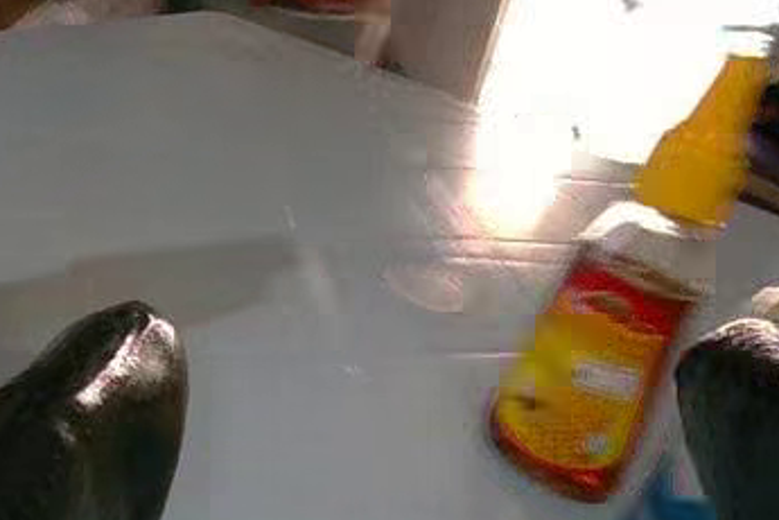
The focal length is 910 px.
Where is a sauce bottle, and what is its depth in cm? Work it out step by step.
Location: (567, 414)
Opposite edges: (537, 477), (747, 56)
Size in pixels = sqrt((747 - 537)^2 + (477 - 56)^2) = 470 px
True size ≈ 15.5 cm
Distance from the camera = focal length * true size / size in pixels = 910 * 15.5 / 470 = 30.0 cm
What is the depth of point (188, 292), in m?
0.385
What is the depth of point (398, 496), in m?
0.303
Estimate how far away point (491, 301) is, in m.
0.453
